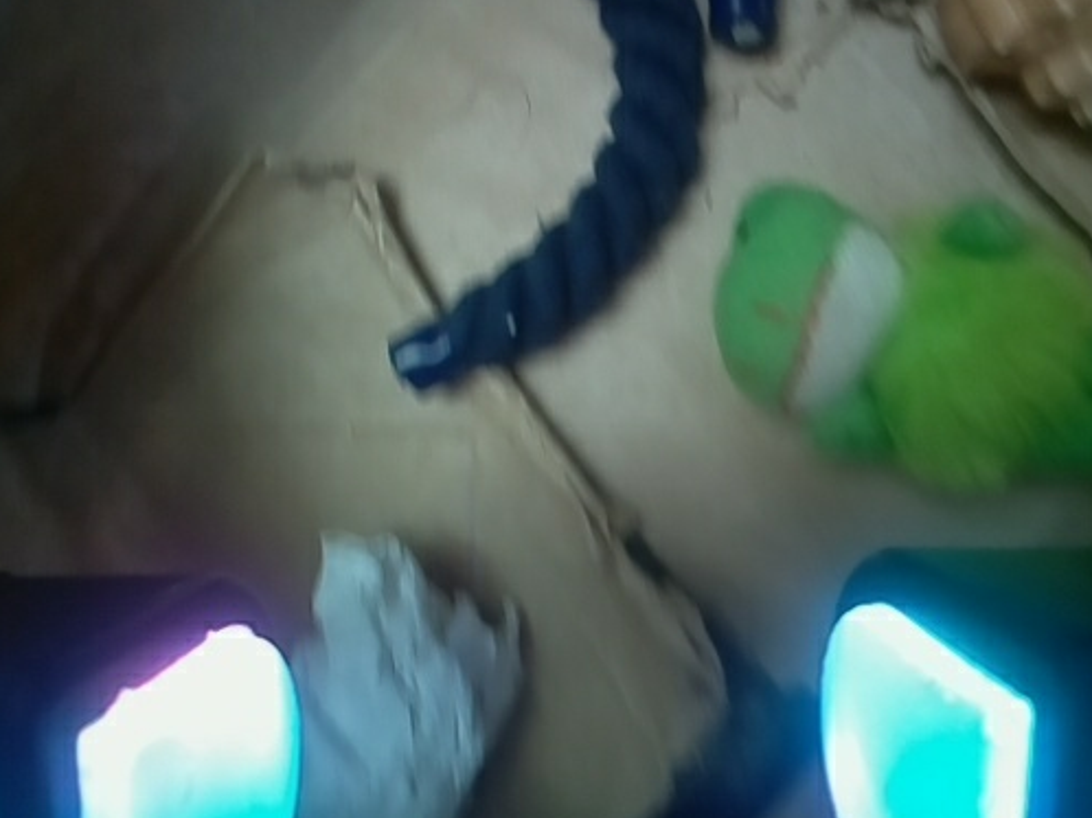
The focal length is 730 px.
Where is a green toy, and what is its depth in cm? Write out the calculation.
Location: (957, 351)
Endpoints: (946, 485), (969, 205)
Size in the image = sqrt((969 - 946)^2 + (485 - 205)^2) = 281 px
Actual size ≈ 4.4 cm
Depth = focal length * actual size / size in the image = 730 * 4.4 / 281 = 11.4 cm
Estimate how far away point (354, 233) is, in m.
0.17
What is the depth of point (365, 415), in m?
0.17
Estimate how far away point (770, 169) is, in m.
0.14
